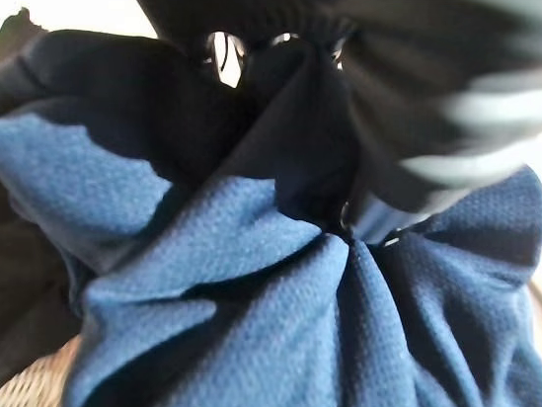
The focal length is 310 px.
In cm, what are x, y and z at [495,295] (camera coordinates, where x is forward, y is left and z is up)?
(8.4, -6.2, -2.5)

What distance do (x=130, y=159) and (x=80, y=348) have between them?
0.137 feet

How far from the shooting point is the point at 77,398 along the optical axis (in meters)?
0.06

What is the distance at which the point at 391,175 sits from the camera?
0.227ft

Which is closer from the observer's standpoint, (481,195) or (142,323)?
(142,323)

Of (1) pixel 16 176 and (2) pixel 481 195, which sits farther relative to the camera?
(2) pixel 481 195

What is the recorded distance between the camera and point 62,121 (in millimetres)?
68

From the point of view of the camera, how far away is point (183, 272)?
0.07m

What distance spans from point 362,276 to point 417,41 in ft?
0.18

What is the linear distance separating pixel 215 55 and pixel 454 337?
0.11 metres

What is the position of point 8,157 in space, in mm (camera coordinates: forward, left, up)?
(65, 54, 9)

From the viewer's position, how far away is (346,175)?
0.268 feet

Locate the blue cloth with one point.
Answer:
(248,337)

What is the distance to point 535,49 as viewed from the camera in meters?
0.04

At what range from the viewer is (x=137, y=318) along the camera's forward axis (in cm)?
6.6

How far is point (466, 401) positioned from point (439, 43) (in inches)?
3.21

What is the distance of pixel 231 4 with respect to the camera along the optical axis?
0.07 metres
